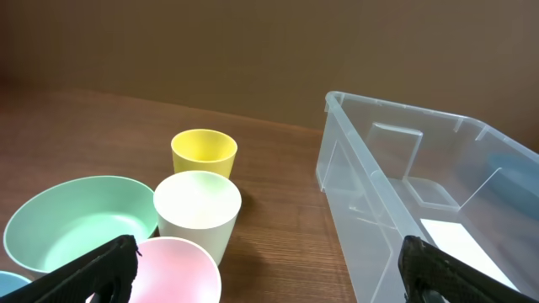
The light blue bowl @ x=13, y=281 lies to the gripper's left.
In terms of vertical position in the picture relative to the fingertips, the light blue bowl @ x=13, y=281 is further down.
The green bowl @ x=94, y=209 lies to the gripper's left.
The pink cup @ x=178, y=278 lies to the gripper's left.
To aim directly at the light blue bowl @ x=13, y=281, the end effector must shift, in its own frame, down.
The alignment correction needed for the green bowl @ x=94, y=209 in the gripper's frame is 19 centimetres left and 12 centimetres down.
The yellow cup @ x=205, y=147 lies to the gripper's left.
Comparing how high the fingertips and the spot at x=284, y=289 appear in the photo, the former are higher.
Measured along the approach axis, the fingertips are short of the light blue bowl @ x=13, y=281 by 6 centimetres.
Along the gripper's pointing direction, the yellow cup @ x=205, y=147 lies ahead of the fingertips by 25 centimetres.
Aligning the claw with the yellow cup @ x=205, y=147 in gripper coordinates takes 9 centimetres left and 8 centimetres down.
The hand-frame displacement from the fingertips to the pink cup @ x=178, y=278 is 7 centimetres left, 11 centimetres down and 7 centimetres forward.
